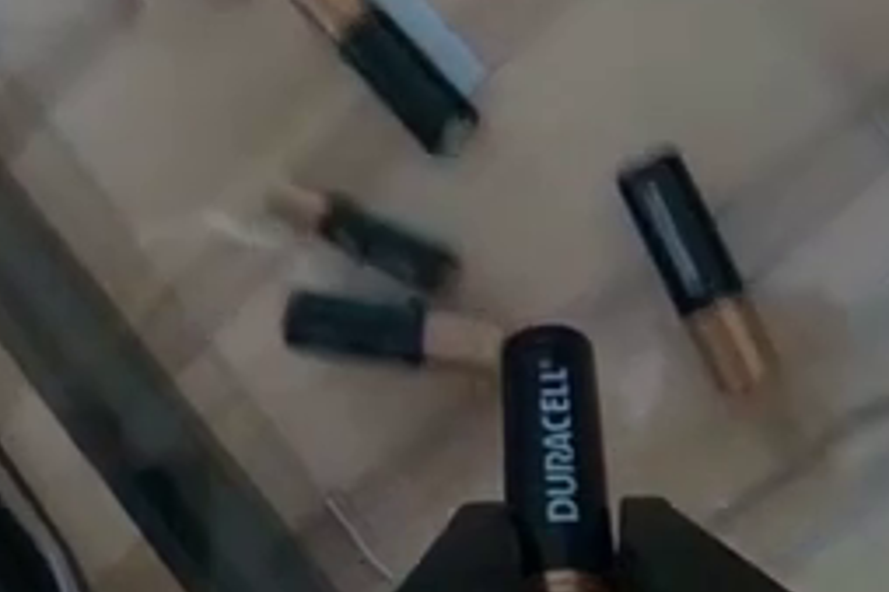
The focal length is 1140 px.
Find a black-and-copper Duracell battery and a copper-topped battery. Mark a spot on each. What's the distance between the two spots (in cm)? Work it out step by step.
Black-and-copper Duracell battery: at (666, 197), depth ≈ 22.3 cm
Copper-topped battery: at (376, 50), depth ≈ 24.2 cm
Offset across the image ≈ 6.7 cm
Depth offset = 24.2 - 22.3 = 1.9 cm
Distance = √(offset across the image² + depth offset²) = √(6.7² + 1.9²) = 7.0 cm
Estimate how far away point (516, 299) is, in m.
0.243
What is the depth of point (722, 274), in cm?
22.2
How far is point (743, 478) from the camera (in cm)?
23.1
